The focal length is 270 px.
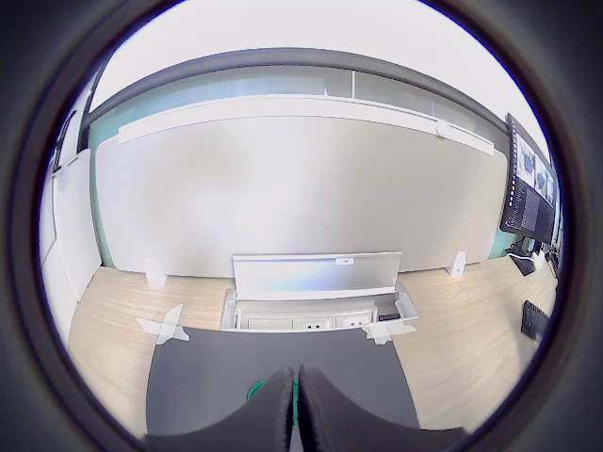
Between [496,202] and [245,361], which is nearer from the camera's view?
[245,361]

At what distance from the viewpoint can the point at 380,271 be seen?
18.99 inches

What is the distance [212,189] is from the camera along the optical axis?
0.398 meters

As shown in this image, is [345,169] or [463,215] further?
[463,215]

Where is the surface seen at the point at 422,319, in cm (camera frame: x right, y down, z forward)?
(21.3, 15.6, 41.1)

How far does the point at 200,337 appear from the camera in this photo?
0.363 metres

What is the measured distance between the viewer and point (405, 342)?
368 mm

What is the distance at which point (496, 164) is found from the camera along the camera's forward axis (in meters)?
0.385

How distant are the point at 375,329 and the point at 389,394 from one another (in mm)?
141

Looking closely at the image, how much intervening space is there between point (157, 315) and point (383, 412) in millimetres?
409

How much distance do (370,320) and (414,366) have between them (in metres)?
0.134

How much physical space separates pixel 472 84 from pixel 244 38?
44.1 cm

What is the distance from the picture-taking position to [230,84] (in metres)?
0.338

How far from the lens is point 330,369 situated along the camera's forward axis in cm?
33.0

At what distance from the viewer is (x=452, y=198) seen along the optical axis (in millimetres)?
427

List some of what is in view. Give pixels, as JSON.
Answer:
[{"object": "green lid", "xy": [256, 388]}]

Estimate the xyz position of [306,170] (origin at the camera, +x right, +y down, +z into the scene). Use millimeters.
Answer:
(4, -93, 393)

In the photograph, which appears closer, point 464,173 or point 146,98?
point 146,98
